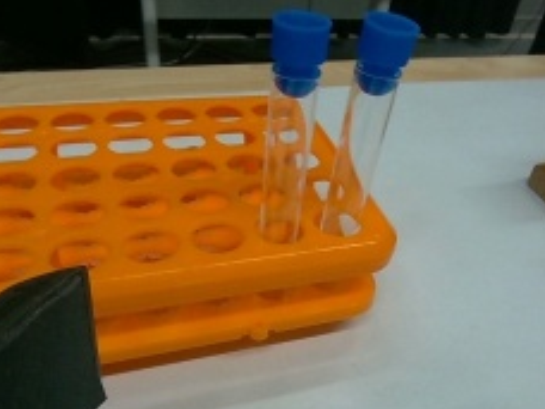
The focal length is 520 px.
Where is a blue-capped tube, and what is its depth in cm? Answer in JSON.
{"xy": [390, 34], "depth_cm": 14.3}
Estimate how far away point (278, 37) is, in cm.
14.0
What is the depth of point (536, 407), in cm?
20.1
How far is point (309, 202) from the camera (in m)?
0.205
